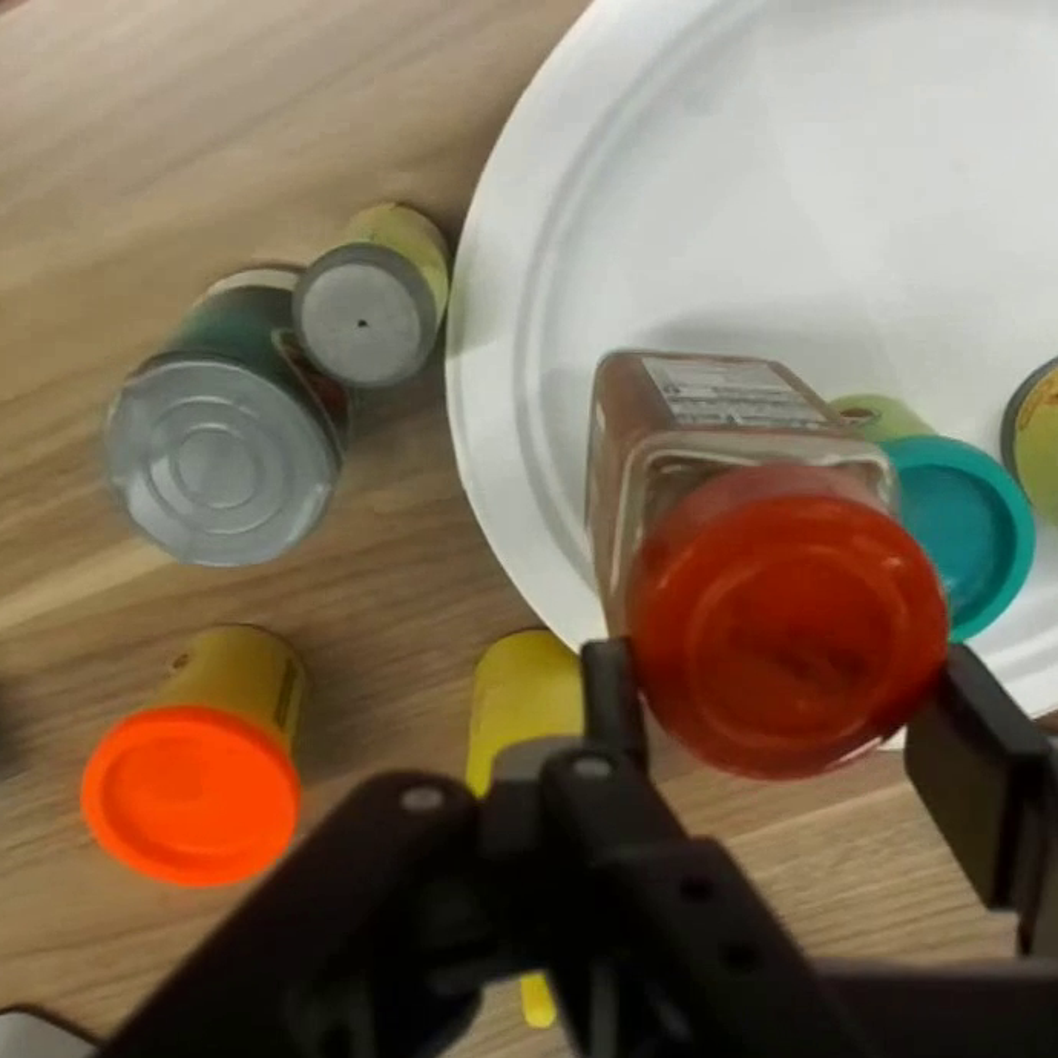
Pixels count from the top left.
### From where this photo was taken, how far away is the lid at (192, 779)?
27.2 centimeters

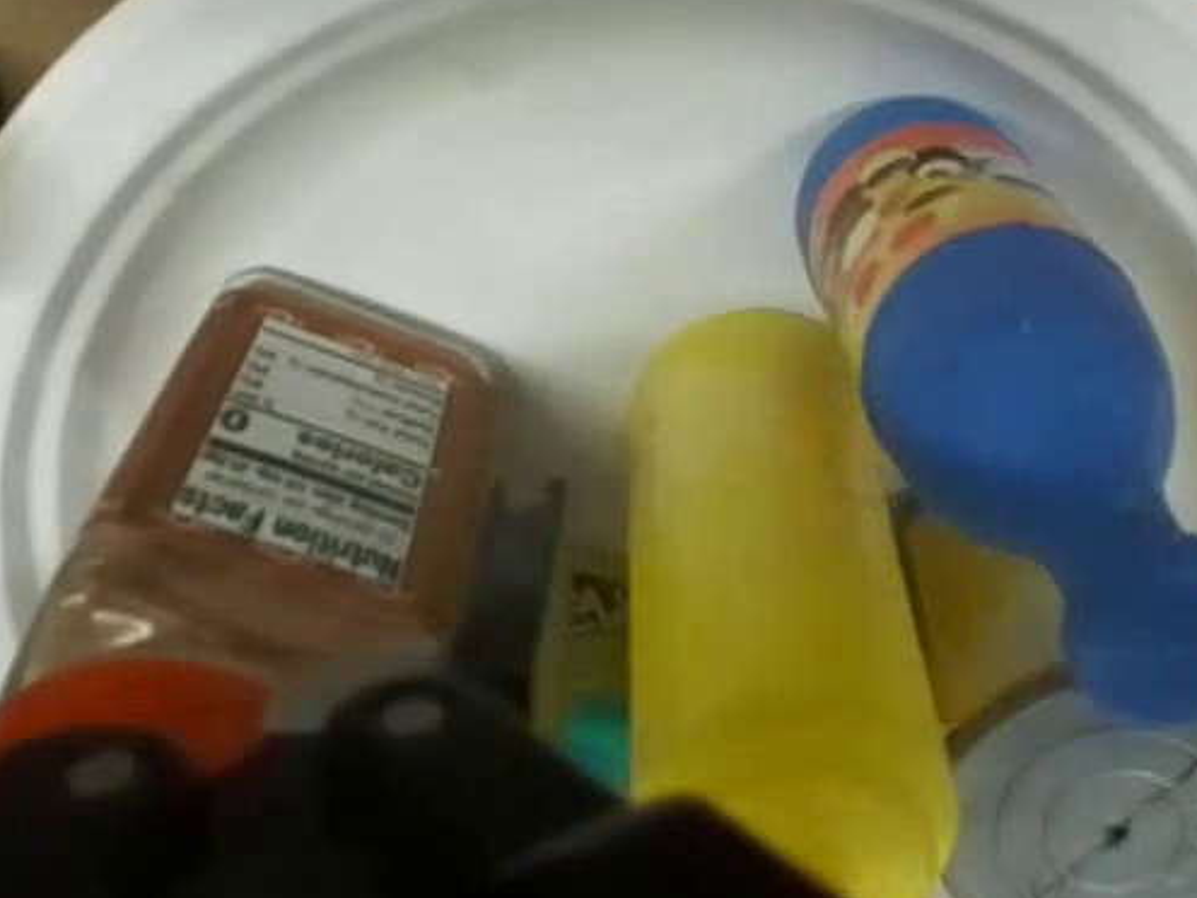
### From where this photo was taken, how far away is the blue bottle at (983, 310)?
18.6 centimeters

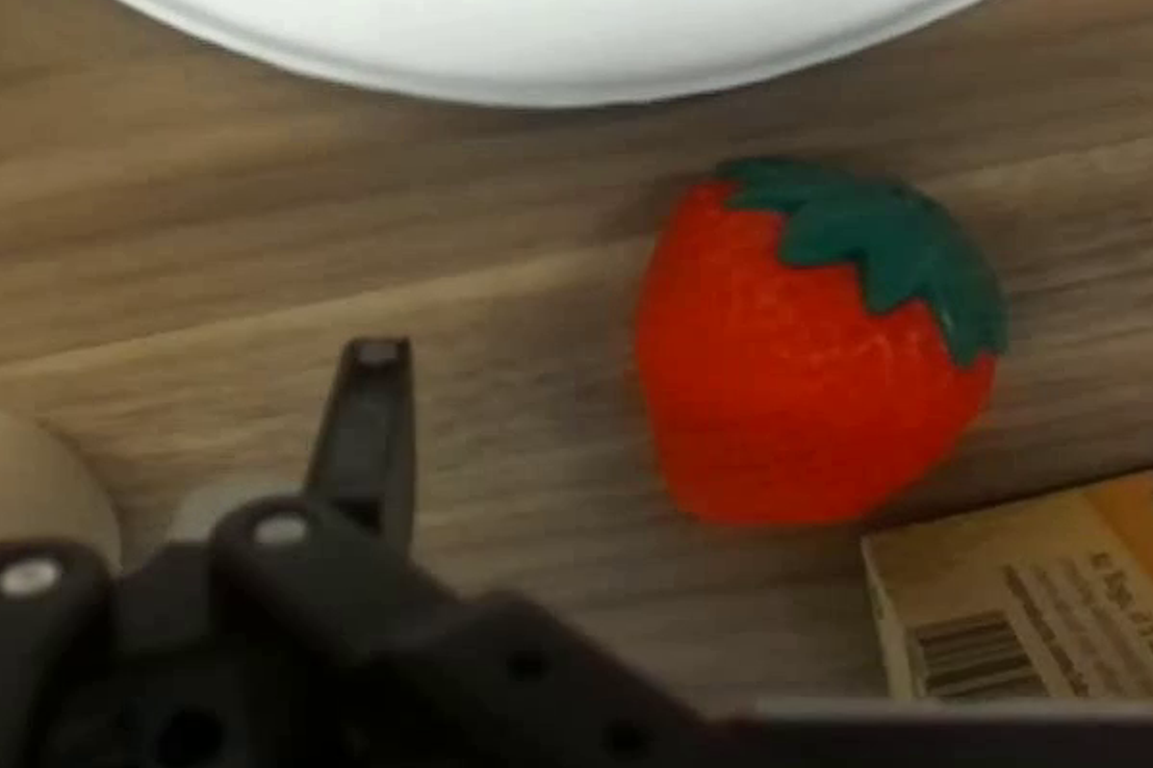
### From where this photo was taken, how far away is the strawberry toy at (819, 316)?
16.3 centimeters

